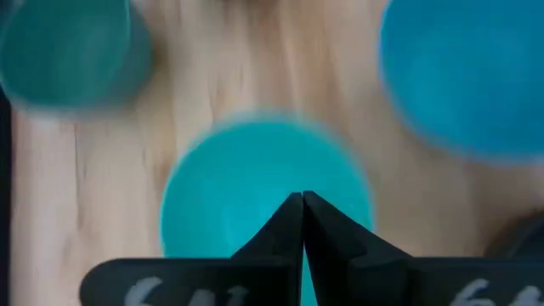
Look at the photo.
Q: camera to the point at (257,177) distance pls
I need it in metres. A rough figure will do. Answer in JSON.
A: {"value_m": 0.25}
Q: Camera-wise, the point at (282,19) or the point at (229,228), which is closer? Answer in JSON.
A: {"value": "point at (229,228)"}
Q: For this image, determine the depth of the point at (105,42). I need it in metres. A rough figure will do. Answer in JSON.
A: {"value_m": 0.31}
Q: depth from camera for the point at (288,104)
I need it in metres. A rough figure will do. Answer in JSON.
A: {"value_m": 0.27}
